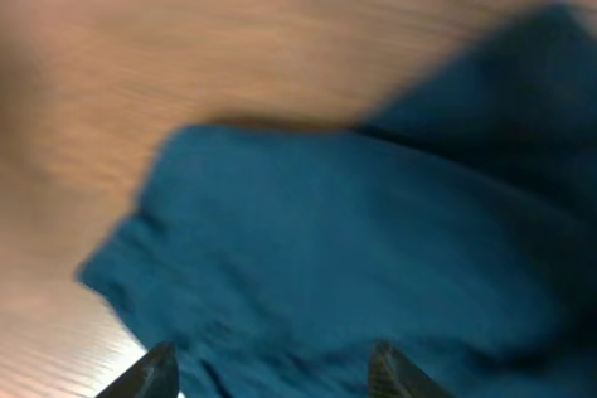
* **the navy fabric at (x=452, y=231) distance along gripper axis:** 19.0 centimeters
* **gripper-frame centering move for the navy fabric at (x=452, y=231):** 12.8 centimeters right, then 5.3 centimeters down
